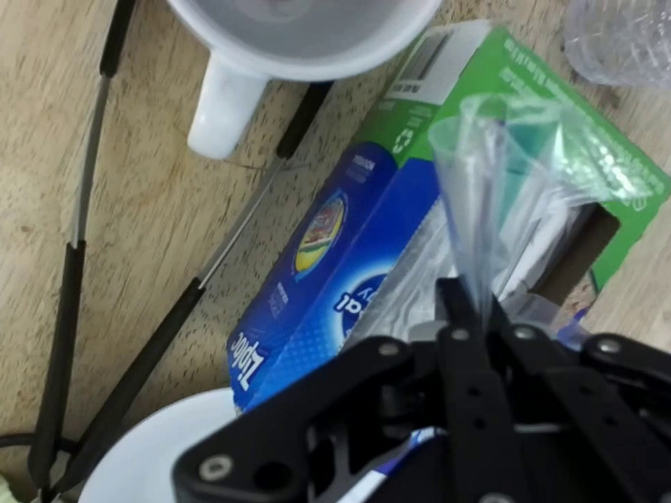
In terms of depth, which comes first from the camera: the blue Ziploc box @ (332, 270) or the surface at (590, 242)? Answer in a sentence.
Between the blue Ziploc box @ (332, 270) and the surface at (590, 242), the one closer to the camera is the blue Ziploc box @ (332, 270).
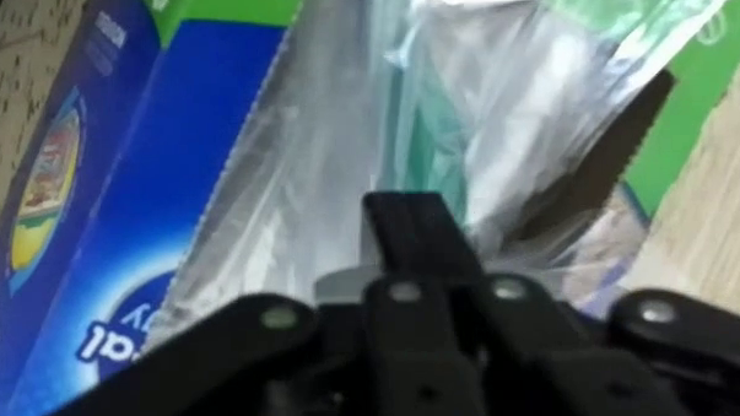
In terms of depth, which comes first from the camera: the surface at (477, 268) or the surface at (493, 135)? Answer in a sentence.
Between the surface at (477, 268) and the surface at (493, 135), the one closer to the camera is the surface at (477, 268).
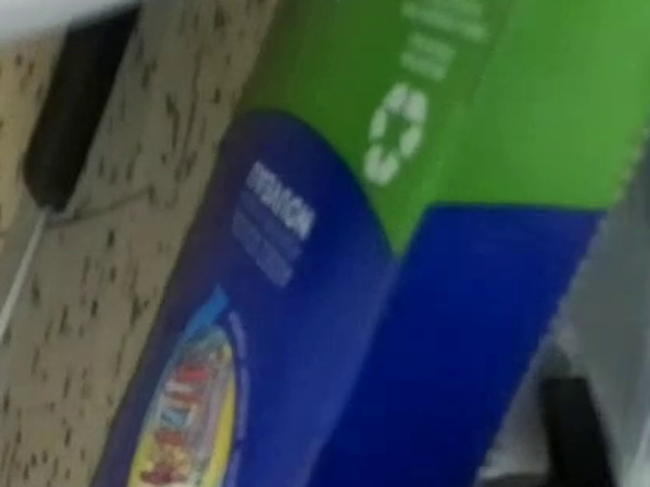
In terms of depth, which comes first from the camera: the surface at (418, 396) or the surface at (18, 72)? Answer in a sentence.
Between the surface at (418, 396) and the surface at (18, 72), the one closer to the camera is the surface at (418, 396).
